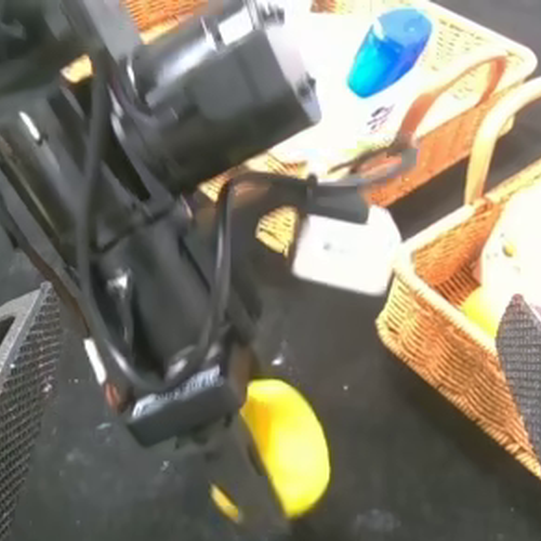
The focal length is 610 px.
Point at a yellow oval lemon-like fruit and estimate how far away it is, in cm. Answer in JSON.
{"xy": [277, 411], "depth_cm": 29.7}
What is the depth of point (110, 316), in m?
0.250
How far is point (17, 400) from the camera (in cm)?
10.4
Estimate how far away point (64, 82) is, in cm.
22.4
